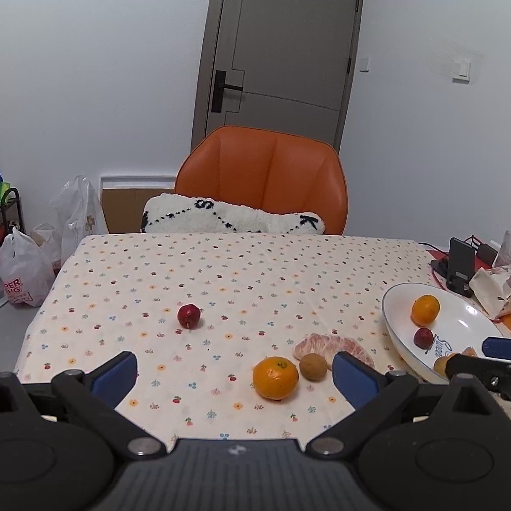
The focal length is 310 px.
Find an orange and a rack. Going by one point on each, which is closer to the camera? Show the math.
Orange: at (275, 374), depth: about 25.3 cm
Rack: at (4, 203), depth: about 127.9 cm
Compare the depths: 25.3 < 127.9
Closer to the camera: orange
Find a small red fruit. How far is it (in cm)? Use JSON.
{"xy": [189, 313], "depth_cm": 32.2}
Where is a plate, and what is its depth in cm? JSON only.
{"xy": [459, 326], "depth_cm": 36.2}
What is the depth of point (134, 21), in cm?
111.3
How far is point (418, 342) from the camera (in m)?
0.331
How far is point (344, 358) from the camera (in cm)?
12.4
